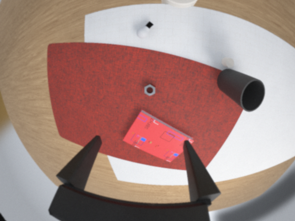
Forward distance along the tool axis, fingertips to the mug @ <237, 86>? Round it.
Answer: About 9 centimetres
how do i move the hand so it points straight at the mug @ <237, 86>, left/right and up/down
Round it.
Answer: 17 centimetres right / 5 centimetres up
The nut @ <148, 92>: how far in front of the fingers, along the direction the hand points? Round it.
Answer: About 18 centimetres
